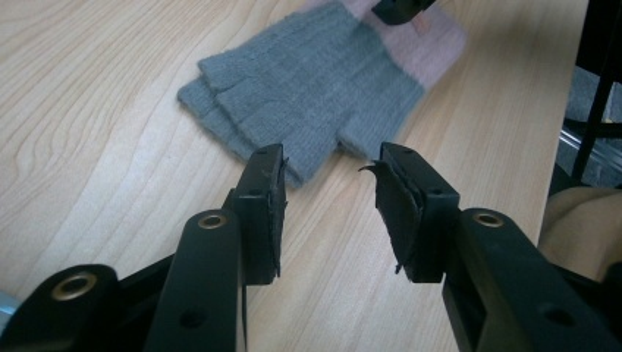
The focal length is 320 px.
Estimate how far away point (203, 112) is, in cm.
18.5
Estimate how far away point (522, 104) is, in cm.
24.4
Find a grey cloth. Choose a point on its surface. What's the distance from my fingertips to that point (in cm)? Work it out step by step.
Where the fingertips would meet: pixel (325, 162), depth ≈ 10.8 cm
Grey cloth: pixel (310, 90), depth ≈ 20.2 cm
Ahead = object depth − fingertip depth = 20.2 − 10.8 = 9.4 cm
Right of the fingertips ≈ -0.5 cm
Down from the fingertips ≈ -5.0 cm
Straight-line distance = √(ahead² + right² + down²) = √(9.4² + (-0.5)² + (-5.0)²) = 10.7 cm
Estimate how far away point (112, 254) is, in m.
0.156
